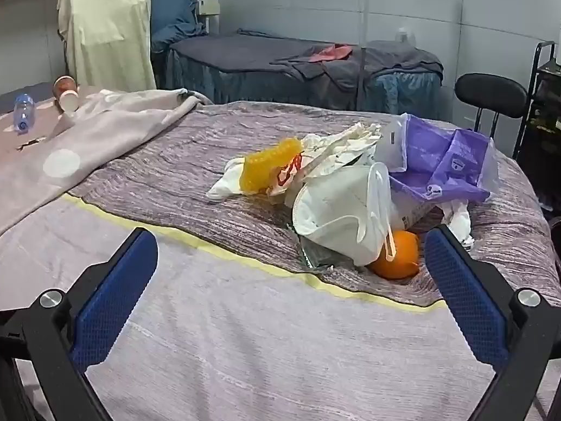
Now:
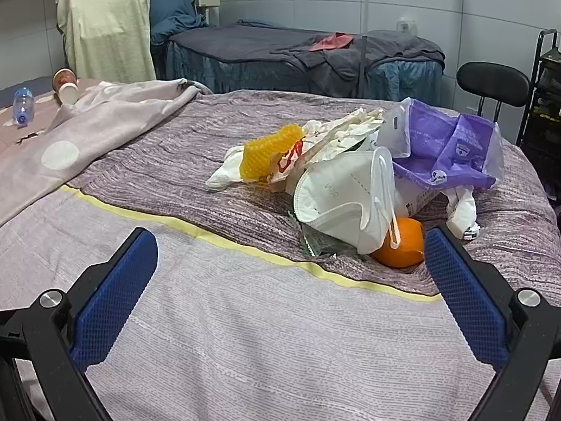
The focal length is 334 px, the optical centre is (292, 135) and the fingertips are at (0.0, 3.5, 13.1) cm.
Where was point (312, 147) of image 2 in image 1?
[311, 162]
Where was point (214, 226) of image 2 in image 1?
[215, 237]
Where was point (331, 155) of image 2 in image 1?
[329, 170]
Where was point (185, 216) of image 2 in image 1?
[186, 227]
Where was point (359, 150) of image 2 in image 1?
[357, 165]
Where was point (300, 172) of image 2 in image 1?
[299, 186]
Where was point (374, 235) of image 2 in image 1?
[369, 248]
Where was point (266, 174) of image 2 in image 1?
[265, 187]
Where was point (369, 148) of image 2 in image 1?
[367, 163]
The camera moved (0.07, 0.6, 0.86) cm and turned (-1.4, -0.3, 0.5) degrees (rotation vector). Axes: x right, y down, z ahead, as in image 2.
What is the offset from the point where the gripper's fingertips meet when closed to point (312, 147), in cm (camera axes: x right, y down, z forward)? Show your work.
Match in image 1: (311, 162)
Lens distortion: small
With the camera's turn undone = (311, 162) rotated by (1.4, 0.3, -0.5) degrees = (313, 154)
Parallax in y = 154 - 147 = 7 px, too small to triangulate
Estimated depth: about 32.9 cm
Right of the camera = (x - centre x) * depth / focal length = (312 - 292) * 32.9 / 334 = 2.0 cm
Down from the camera = (y - centre y) * depth / focal length = (147 - 135) * 32.9 / 334 = 1.2 cm
Offset = (right, down, depth) - fingertips = (2.0, 1.2, 32.9) - (0.0, 3.5, 13.1) = (2.0, -2.3, 19.8) cm
Is that point where the fingertips would close? no
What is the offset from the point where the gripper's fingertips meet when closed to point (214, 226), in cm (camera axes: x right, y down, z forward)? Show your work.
Match in image 1: (215, 237)
Lens distortion: small
With the camera's turn undone = (215, 237) rotated by (1.4, 0.3, -0.5) degrees = (218, 229)
Parallax in x = 218 - 214 = 4 px, too small to triangulate
Estimated depth: about 31.1 cm
Right of the camera: about -7.6 cm
Down from the camera: about 8.9 cm
Offset = (right, down, depth) - fingertips = (-7.6, 8.9, 31.1) - (0.0, 3.5, 13.1) = (-7.6, 5.4, 18.0) cm
Is that point where the fingertips would close? no
